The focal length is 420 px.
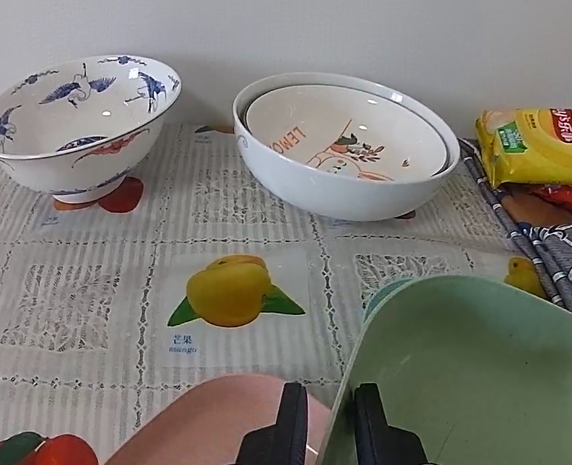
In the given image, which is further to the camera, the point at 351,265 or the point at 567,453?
the point at 351,265

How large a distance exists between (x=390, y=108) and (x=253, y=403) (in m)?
0.320

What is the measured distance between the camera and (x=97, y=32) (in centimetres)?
36.2

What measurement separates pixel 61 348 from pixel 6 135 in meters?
0.206

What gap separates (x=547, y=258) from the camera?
0.310 m

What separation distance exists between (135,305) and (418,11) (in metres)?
0.397

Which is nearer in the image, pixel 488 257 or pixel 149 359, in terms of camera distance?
pixel 149 359

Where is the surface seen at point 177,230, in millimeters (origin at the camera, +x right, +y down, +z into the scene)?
(-84, -3, 316)

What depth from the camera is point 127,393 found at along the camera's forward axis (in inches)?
8.51

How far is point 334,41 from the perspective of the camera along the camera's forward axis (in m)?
0.409

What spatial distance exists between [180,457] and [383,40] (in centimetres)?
42.7

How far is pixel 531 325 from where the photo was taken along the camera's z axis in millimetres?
145

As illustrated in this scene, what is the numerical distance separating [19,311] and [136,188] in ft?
0.486

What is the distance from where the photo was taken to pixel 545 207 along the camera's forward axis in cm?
40.4

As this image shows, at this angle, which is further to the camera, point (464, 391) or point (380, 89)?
point (380, 89)

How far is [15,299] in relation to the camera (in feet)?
0.818

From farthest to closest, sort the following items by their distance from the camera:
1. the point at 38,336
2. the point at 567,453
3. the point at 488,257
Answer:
the point at 488,257 → the point at 38,336 → the point at 567,453

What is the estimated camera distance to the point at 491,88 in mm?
458

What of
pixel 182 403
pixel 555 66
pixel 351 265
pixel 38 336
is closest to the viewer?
pixel 182 403

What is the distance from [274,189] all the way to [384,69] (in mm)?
227

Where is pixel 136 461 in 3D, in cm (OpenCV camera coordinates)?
(-7.5, 10.6, 16.9)

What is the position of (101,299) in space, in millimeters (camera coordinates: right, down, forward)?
(-125, 41, 260)

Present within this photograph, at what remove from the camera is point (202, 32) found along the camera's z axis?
15.18 inches
